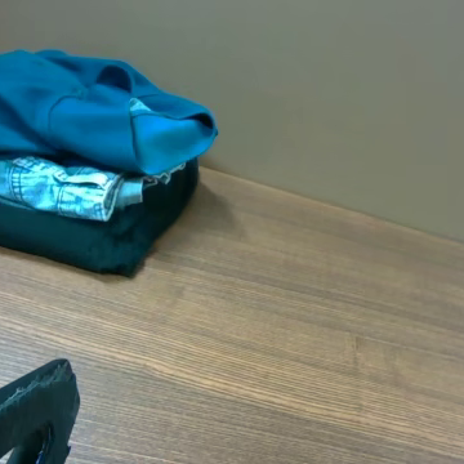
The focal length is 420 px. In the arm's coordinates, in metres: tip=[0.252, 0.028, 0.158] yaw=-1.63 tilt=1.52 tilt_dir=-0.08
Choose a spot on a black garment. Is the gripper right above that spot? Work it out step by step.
Black garment: at (103, 246)
Where the gripper would land: below the picture
Offset right in the picture ≈ -0.117 m
Offset up in the picture ≈ 0.241 m
Picture right, in the arm's axes = (cos(yaw), sin(yaw)) = (cos(-1.63), sin(-1.63)) = (-0.059, -0.998)
Picture up, in the arm's axes = (-sin(yaw), cos(yaw)) = (0.998, -0.059)
Move = offset right · picture right + offset up · picture up = -0.117 · (-0.059, -0.998) + 0.241 · (0.998, -0.059) = (0.247, 0.103) m
Target = tip + move = (0.252, 0.028) + (0.247, 0.103) = (0.499, 0.131) m
Distance to move = √(0.247² + 0.103²) = 0.268 m
Lined up (within 0.02 m)? 0.268 ≥ 0.02, so no
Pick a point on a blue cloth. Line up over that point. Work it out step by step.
Blue cloth: at (48, 103)
Where the gripper would land: below the picture
Offset right in the picture ≈ -0.202 m
Offset up in the picture ≈ 0.319 m
Picture right, in the arm's axes = (cos(yaw), sin(yaw)) = (cos(-1.63), sin(-1.63)) = (-0.059, -0.998)
Picture up, in the arm's axes = (-sin(yaw), cos(yaw)) = (0.998, -0.059)
Move = offset right · picture right + offset up · picture up = -0.202 · (-0.059, -0.998) + 0.319 · (0.998, -0.059) = (0.330, 0.183) m
Target = tip + move = (0.252, 0.028) + (0.330, 0.183) = (0.582, 0.211) m
Distance to move = √(0.330² + 0.183²) = 0.377 m
Lined up to begin with (within 0.02 m)? 0.377 ≥ 0.02, so no
